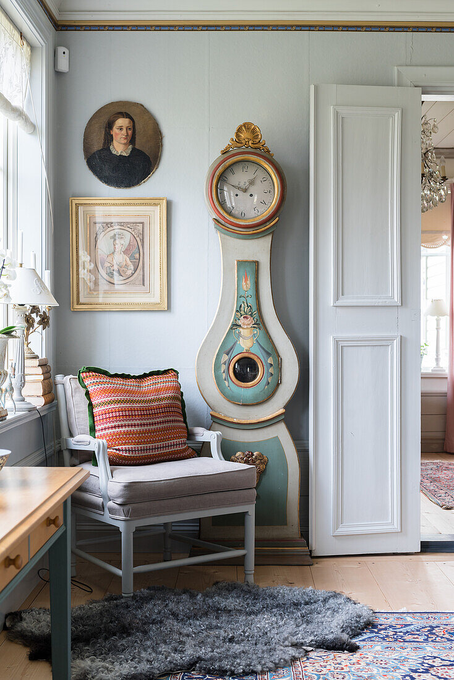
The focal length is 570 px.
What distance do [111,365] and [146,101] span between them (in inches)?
53.9

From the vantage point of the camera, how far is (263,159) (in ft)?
9.05

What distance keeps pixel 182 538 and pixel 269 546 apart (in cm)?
42

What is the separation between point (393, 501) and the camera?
2842mm

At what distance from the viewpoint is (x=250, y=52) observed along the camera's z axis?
2922 mm

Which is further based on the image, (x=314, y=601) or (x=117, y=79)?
(x=117, y=79)

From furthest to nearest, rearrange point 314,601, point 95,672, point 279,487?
point 279,487 → point 314,601 → point 95,672

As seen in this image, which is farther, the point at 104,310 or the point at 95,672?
the point at 104,310

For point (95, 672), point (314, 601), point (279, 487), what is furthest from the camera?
point (279, 487)

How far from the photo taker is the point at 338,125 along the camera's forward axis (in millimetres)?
2795

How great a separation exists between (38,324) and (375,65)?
2.12m

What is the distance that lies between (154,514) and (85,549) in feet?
2.87

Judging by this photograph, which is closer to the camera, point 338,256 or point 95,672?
point 95,672

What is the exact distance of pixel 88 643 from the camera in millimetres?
1959

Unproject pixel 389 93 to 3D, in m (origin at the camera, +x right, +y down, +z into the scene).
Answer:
(0.81, -1.22, 2.83)

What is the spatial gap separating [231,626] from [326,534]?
0.88 metres

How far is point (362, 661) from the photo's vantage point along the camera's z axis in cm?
189

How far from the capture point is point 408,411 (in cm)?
287

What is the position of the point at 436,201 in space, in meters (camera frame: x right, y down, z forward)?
(1.46, -0.97, 3.99)

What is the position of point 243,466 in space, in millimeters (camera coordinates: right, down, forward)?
(70, 543, 2459)

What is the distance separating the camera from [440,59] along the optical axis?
2943 millimetres

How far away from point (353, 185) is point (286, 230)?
40cm

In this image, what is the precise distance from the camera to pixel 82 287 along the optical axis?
294 cm
